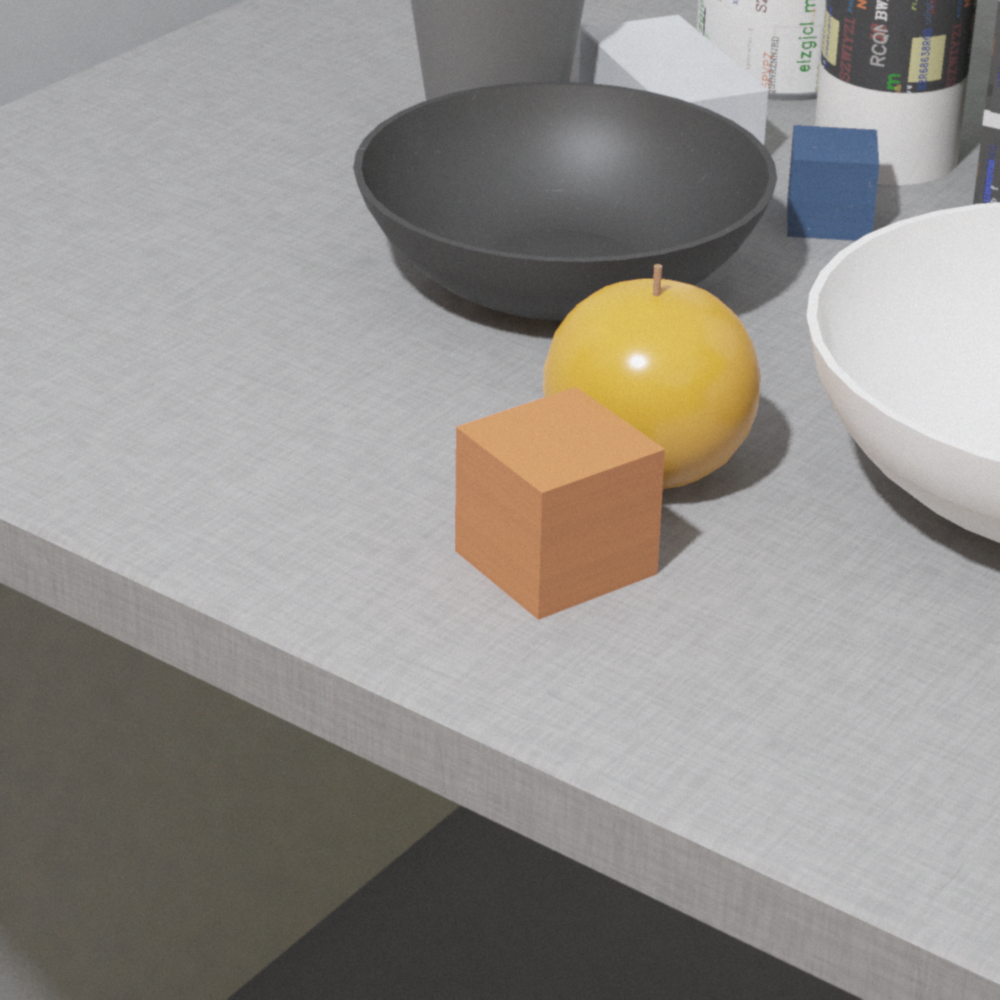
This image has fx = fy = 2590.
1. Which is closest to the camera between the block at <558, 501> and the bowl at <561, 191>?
block
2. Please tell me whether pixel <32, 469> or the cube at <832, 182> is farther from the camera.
cube at <832, 182>
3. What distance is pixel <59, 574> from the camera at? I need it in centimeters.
82.7
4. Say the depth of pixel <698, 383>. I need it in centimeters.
81.2
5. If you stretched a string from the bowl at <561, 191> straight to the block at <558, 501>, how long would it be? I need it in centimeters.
27.6
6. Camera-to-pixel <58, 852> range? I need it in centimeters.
149.4
